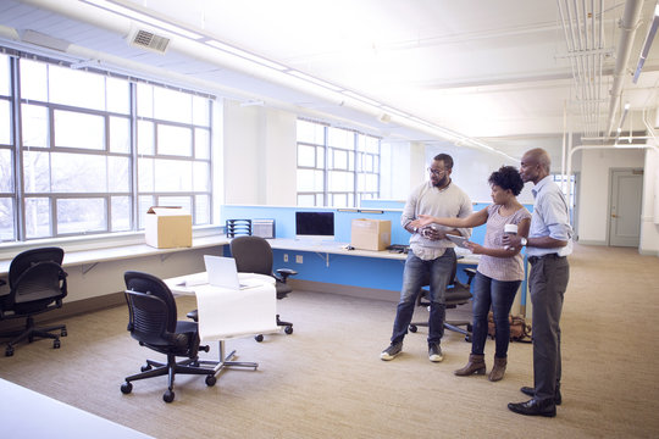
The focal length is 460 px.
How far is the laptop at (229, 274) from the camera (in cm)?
327.0
